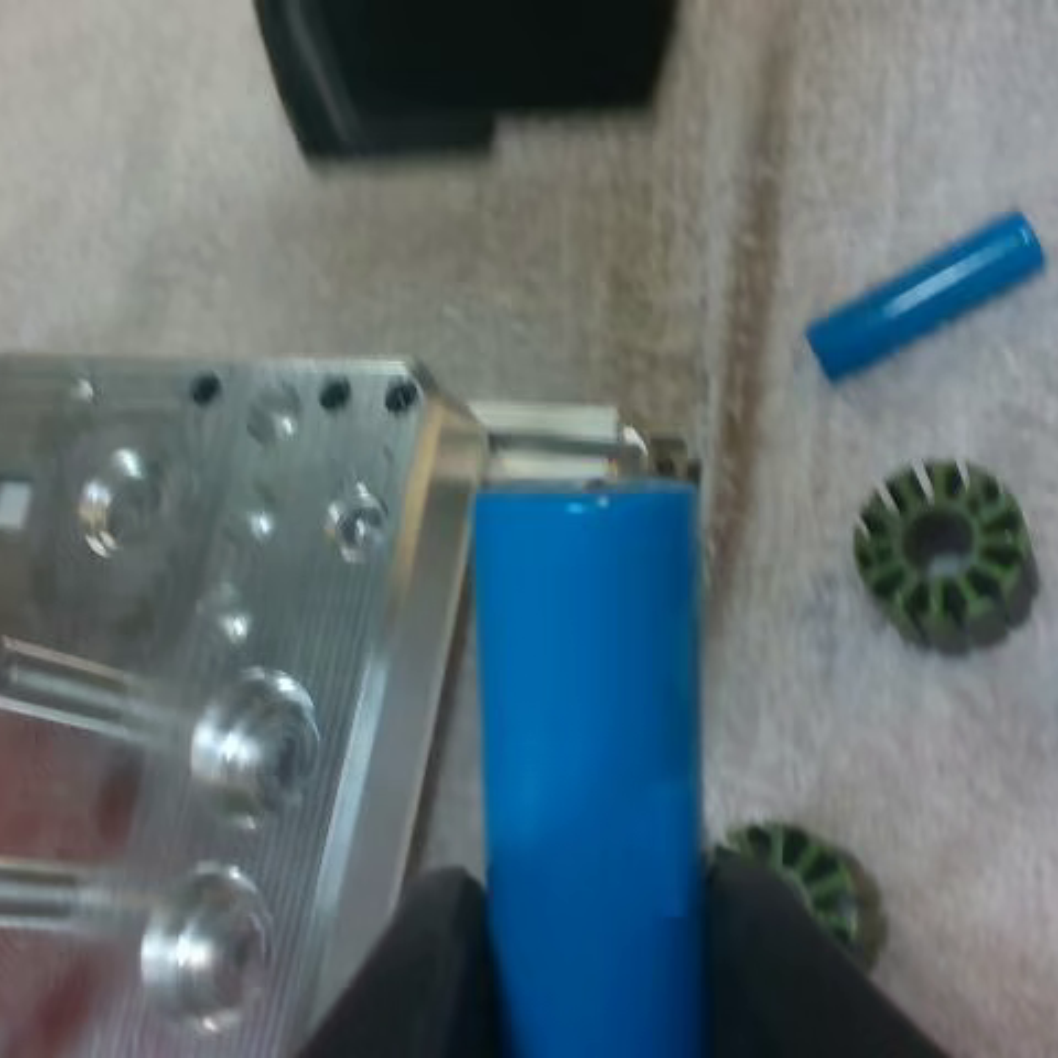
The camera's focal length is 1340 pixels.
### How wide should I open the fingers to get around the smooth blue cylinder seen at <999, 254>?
1.7 cm

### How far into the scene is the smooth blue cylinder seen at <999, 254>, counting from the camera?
36.7 cm

